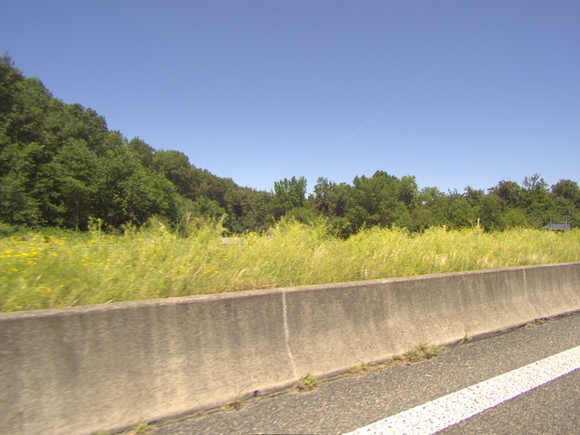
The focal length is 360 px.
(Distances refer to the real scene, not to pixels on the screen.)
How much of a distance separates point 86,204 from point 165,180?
1093 centimetres

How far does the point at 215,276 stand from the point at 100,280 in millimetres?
1019

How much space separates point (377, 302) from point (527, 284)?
3386 mm

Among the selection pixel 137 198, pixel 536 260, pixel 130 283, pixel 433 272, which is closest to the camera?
pixel 130 283

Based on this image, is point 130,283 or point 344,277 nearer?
point 130,283

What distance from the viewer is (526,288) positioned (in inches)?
225

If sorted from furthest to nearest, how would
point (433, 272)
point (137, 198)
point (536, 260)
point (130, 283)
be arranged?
point (137, 198)
point (536, 260)
point (433, 272)
point (130, 283)

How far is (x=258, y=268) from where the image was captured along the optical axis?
12.5 feet

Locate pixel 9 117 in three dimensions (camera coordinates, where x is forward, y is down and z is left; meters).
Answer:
(38.95, -10.50, 30.88)

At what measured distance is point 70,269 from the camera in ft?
10.9

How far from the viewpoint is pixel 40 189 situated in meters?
44.4

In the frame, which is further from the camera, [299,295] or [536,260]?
[536,260]

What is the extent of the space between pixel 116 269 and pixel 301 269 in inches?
77.5

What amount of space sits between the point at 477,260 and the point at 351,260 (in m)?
3.06

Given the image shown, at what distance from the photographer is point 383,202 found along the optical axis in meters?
54.5

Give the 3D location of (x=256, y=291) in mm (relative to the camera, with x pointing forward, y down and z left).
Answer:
(3186, 640, 299)

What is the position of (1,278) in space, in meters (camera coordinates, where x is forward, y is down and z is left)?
(2.81, 0.47, 2.30)

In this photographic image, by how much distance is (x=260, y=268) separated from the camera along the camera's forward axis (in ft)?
13.4

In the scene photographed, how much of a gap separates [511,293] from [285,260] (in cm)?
378

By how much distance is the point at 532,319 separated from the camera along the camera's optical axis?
18.0 ft

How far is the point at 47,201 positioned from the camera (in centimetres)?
4131

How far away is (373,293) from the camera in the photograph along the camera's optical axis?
393 centimetres

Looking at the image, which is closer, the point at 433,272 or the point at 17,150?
the point at 433,272
